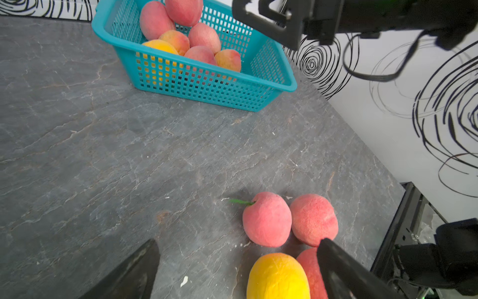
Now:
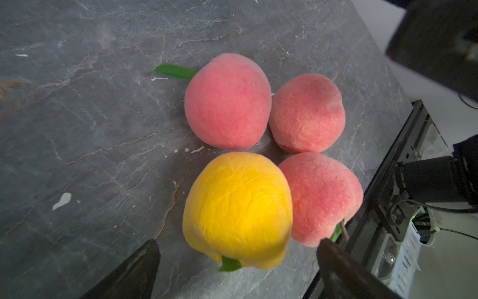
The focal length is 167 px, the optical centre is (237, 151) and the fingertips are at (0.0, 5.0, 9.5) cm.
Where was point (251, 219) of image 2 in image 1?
[289, 298]
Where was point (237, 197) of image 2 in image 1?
[282, 285]
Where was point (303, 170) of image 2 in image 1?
[314, 263]
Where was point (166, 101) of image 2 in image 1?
[229, 213]
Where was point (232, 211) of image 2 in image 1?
[280, 293]
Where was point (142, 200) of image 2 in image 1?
[220, 280]
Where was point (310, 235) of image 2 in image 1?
out of view
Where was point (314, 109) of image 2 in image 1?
[316, 221]
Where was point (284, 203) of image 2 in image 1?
[305, 288]
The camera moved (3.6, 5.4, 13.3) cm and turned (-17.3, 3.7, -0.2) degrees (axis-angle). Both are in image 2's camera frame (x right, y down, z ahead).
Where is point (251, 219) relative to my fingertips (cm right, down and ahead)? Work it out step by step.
Match in image 1: (289, 298)
Lens distortion: small, but non-square pixels can throw off triangulation
Depth by eye ≈ 8.6 cm
Right of the camera ≈ 0.7 cm
Down from the camera ≈ 3.3 cm
Offset = (right, down, depth) - fingertips = (0.7, 3.3, 8.6) - (0.0, 5.0, 9.5) = (0.7, -1.7, -0.9) cm
Between the fingers? no
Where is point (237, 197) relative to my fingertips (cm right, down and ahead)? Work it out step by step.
Match in image 1: (282, 285)
Lens distortion: small, but non-square pixels can throw off triangulation
Depth by eye ≈ 8.8 cm
Right of the camera = (x - centre x) × depth / focal length = (237 - 237) × 8.8 / 167 = 0.0 cm
Down from the camera = (y - centre y) × depth / focal length = (197 - 151) × 8.8 / 167 = 2.4 cm
Offset = (right, down, depth) - fingertips = (0.0, 2.4, 8.8) - (0.0, 5.0, 9.5) = (0.0, -2.6, -0.7) cm
Between the fingers? no
